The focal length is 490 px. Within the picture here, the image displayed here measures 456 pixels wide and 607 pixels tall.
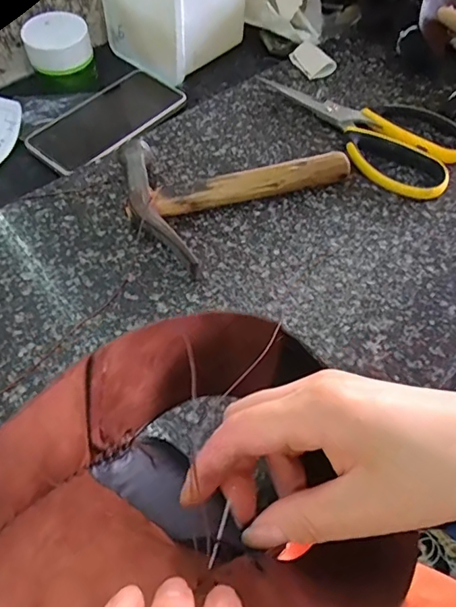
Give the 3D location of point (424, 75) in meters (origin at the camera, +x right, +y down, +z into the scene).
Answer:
(0.206, -0.239, 0.508)

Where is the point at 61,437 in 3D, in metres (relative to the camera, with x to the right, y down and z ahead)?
(-0.074, 0.059, 0.217)

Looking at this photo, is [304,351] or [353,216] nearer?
[304,351]

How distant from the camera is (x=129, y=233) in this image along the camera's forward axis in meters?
0.410

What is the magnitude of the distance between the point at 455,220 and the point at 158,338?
291 mm

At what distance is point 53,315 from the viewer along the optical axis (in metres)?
0.371

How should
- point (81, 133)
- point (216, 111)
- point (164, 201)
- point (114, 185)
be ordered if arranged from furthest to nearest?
point (81, 133), point (216, 111), point (114, 185), point (164, 201)

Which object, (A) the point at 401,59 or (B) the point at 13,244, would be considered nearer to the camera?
(B) the point at 13,244

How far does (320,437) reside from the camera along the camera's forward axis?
0.637ft

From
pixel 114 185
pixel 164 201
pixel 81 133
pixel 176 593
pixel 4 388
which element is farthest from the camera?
pixel 81 133

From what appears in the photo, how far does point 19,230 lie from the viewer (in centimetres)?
41.4

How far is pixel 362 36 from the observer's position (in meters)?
0.557

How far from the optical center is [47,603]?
0.595 ft

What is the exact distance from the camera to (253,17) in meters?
0.555

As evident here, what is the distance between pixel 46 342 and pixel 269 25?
16.84 inches

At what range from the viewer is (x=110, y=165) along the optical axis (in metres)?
0.454

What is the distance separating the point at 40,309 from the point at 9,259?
58mm

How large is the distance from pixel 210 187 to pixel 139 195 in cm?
5.9

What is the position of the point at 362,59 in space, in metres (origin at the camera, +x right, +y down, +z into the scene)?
(0.149, -0.271, 0.538)

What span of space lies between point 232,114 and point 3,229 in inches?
9.66

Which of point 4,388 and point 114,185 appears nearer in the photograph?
point 4,388

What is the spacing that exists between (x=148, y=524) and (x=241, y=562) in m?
0.047

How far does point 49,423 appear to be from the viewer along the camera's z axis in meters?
0.213
